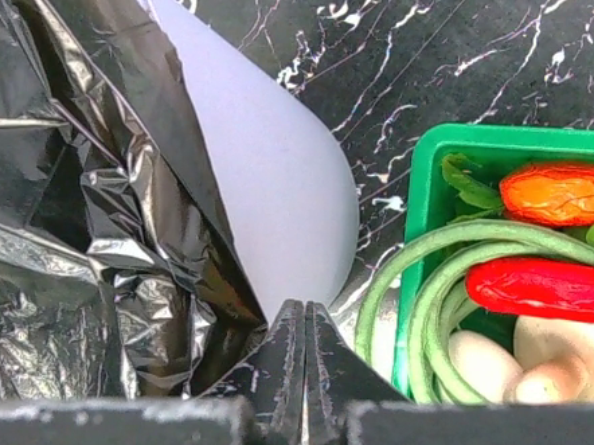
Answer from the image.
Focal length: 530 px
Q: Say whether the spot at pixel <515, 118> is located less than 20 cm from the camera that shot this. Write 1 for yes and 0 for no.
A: 0
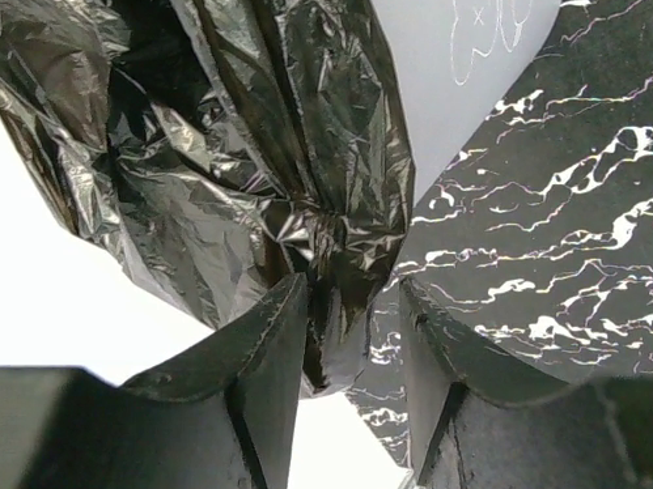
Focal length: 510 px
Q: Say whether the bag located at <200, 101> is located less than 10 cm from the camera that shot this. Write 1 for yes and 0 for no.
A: 0
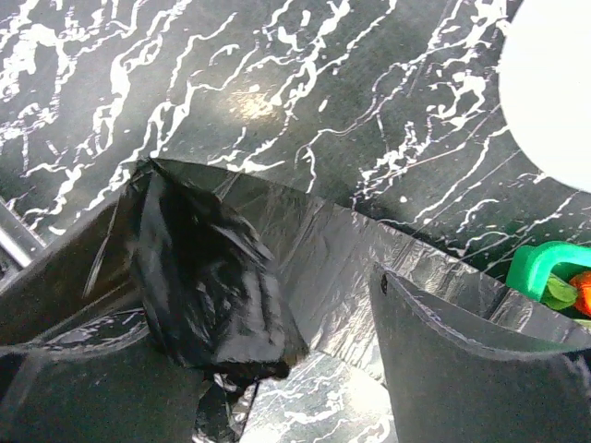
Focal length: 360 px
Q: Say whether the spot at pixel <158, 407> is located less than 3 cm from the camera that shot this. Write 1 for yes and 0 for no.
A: 0
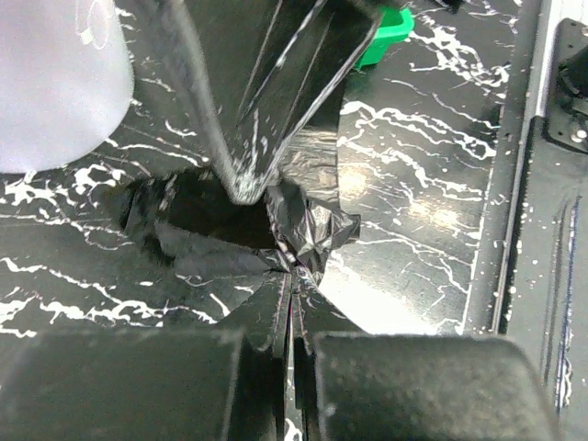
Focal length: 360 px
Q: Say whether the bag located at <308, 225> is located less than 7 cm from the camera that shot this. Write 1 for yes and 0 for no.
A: 0
